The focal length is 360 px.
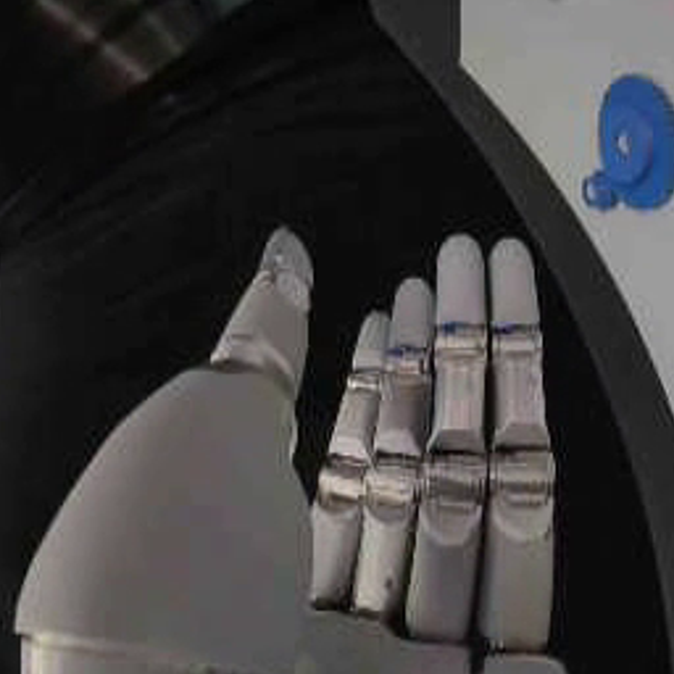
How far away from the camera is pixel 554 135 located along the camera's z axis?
0.216 meters

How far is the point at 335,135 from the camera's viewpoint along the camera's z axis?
902 millimetres

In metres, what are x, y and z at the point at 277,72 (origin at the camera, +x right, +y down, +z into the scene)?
(-0.163, -0.678, 1.035)

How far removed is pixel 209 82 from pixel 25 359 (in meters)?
0.987

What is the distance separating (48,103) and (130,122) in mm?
307

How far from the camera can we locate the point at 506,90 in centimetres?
24.9

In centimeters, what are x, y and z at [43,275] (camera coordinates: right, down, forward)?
(-106.3, -22.5, 103.7)

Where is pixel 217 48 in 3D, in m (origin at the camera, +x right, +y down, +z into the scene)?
(-0.351, -0.760, 0.998)

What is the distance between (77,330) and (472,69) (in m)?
1.092

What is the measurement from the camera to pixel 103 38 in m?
0.832

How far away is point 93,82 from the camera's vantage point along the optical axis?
0.928m

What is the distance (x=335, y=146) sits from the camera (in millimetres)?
890

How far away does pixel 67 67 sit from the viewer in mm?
844

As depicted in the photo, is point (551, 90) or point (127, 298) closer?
point (551, 90)

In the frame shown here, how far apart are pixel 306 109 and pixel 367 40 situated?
0.304 meters

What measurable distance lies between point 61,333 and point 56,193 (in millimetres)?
626

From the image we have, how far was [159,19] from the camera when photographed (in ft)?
2.826

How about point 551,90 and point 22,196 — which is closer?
point 551,90

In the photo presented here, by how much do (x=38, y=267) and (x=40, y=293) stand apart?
136mm

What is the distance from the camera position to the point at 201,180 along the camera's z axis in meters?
0.964
